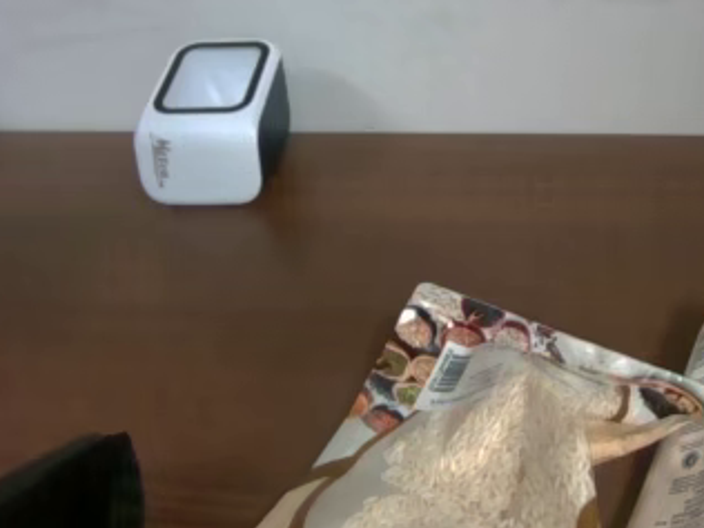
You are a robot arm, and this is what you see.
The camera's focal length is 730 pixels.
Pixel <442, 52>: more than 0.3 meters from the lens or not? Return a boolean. True
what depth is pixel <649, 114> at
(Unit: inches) 22.5 inches
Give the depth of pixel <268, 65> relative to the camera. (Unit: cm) 56.7 centimeters
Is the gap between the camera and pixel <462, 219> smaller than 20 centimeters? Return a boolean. False
